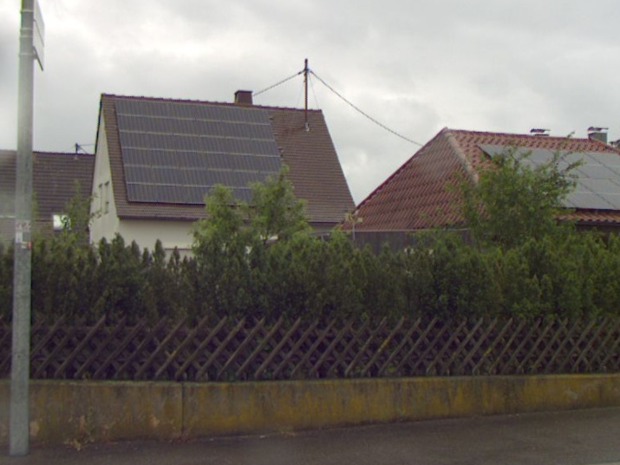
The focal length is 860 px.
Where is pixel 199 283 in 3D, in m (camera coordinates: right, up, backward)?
(-1.10, -0.48, -8.38)

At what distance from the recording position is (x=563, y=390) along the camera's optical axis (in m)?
9.44

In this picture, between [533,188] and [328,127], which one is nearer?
[533,188]

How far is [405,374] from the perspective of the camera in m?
8.70

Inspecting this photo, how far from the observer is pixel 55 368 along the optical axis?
7.90m

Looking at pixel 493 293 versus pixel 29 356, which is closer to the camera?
pixel 29 356

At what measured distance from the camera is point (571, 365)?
10015mm

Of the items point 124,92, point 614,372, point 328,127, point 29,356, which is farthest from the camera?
point 328,127

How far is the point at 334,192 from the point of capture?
110ft

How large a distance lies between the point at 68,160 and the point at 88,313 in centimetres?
4670

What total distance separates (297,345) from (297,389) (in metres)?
0.40

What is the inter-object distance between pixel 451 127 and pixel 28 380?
17.0 metres

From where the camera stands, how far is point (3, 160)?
51.0 m

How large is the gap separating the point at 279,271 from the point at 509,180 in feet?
24.7

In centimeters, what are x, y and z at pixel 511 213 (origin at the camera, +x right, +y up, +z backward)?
(314, 28, -1428)

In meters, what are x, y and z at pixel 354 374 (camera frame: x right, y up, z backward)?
(0.42, -1.33, -8.52)

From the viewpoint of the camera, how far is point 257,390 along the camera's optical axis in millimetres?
7945

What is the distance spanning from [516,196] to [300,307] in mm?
7020

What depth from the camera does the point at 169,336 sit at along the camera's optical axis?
7.72 meters

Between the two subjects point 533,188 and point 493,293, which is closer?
point 493,293

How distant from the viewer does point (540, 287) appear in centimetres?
952

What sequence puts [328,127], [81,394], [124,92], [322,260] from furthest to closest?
[328,127], [124,92], [322,260], [81,394]

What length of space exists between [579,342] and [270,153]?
24.7 m
